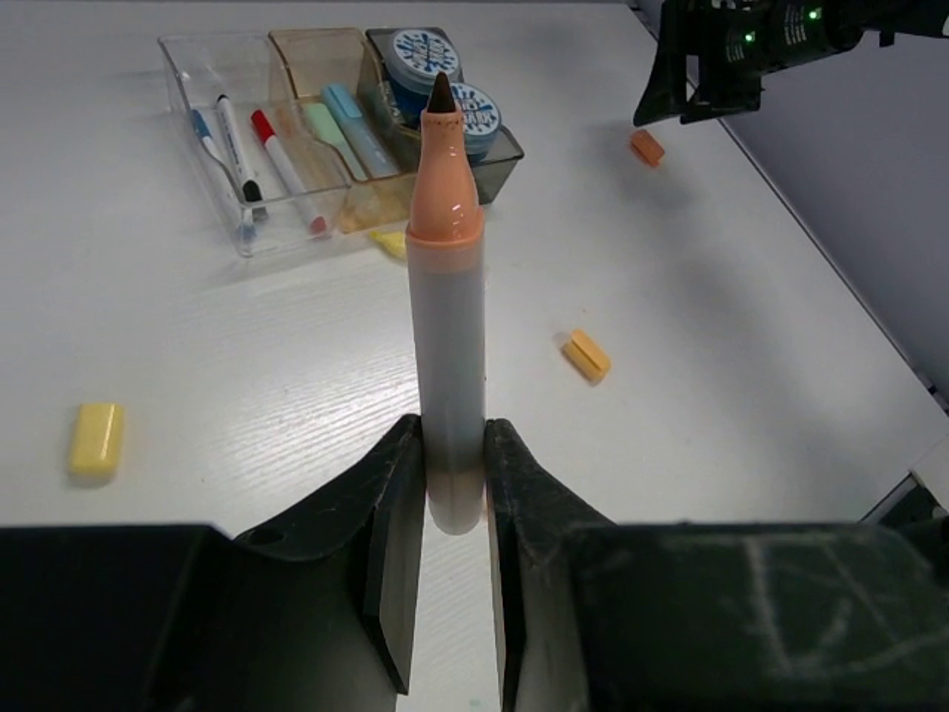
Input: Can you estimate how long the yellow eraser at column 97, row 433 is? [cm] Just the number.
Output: 4.1
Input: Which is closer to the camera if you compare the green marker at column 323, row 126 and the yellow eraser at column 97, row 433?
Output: yellow eraser
